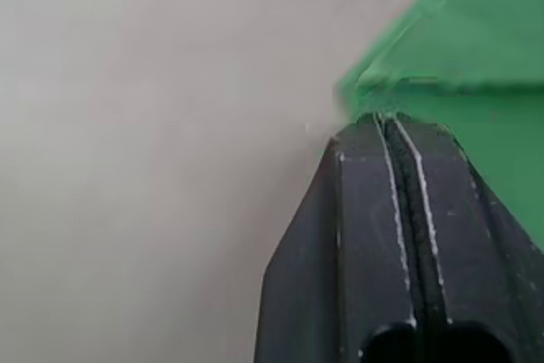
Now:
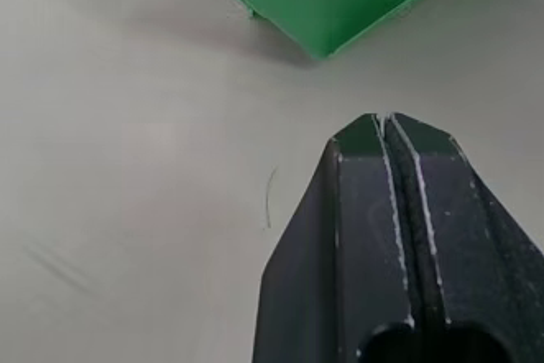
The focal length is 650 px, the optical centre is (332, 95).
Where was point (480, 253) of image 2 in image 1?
on the gripper
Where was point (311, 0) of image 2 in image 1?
moved
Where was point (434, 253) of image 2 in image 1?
on the gripper
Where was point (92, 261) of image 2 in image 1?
out of view
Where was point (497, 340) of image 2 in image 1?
on the gripper
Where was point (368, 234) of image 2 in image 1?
on the gripper
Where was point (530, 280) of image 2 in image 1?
on the gripper
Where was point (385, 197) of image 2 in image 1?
on the gripper
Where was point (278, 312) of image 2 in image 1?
on the gripper
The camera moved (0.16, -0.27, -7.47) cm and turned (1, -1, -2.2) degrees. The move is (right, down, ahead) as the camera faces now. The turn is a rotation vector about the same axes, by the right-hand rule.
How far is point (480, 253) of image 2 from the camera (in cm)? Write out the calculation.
Same point in image 1: it moves with the camera, so can't triangulate
Depth by eye ~ 6.5 cm
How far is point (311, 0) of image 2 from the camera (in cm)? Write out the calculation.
Same point in image 1: it moved, so can't triangulate
Depth by eye ~ 19.7 cm
